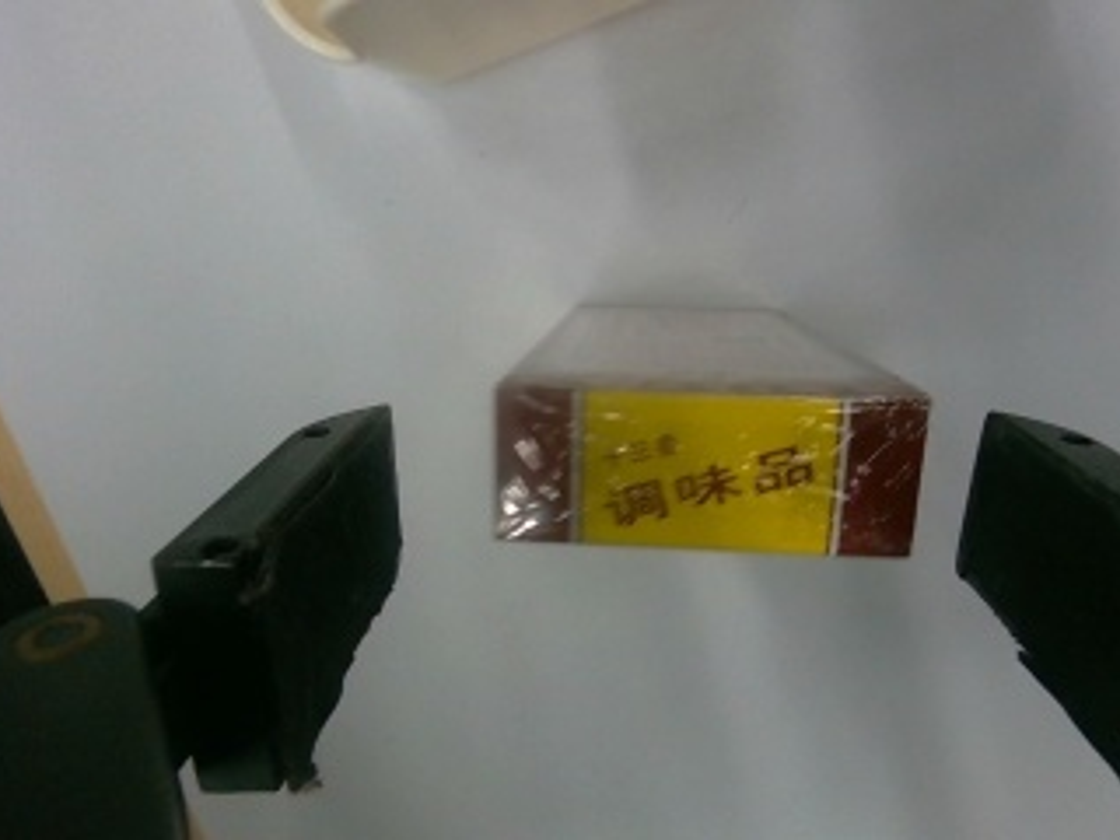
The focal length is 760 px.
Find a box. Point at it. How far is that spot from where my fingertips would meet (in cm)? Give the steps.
Where the fingertips would meet: pixel (664, 463), depth ≈ 11.2 cm
Box: pixel (701, 432), depth ≈ 10.6 cm
Forward = object depth - fingertip depth = 10.6 - 11.2 = -0.6 cm
Right of the fingertips ≈ 0.5 cm
Down from the fingertips ≈ -0.5 cm
Total distance = √(forward² + right² + down²) = √((-0.6)² + 0.5² + (-0.5)²) = 0.9 cm
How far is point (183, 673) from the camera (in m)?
0.07
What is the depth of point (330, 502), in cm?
8.0
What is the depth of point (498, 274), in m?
0.22
